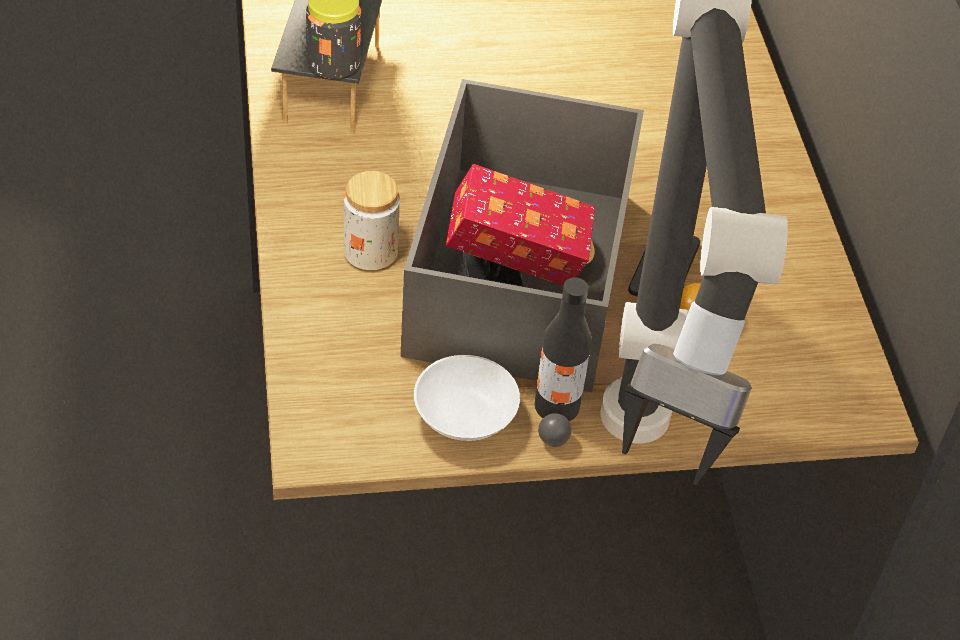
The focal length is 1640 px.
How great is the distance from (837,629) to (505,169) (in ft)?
2.936

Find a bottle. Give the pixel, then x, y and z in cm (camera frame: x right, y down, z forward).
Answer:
(565, 355), at (10.6, 4.4, 202.8)

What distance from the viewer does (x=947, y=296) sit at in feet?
6.862

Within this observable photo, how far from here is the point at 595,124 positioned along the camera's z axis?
91.23 inches

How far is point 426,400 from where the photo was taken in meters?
2.118

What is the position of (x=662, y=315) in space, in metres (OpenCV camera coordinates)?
(0.220, -0.005, 1.973)

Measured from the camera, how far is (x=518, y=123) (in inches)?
92.23

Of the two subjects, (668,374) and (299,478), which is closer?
(668,374)

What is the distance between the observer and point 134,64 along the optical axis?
3.873 m

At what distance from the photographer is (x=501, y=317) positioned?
2.093 metres

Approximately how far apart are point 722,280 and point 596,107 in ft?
2.358

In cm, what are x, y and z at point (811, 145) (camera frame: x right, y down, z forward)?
(51.8, -27.3, 256.1)

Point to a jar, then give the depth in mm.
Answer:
(333,37), 2297 mm

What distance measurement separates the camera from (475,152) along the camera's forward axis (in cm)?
239.9

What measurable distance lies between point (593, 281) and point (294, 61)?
54.2 cm

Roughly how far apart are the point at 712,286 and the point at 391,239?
0.717 m

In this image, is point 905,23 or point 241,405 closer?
point 905,23

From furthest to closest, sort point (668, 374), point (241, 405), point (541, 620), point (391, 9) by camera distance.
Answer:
point (241, 405) > point (541, 620) > point (391, 9) > point (668, 374)

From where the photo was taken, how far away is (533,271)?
2.123 metres
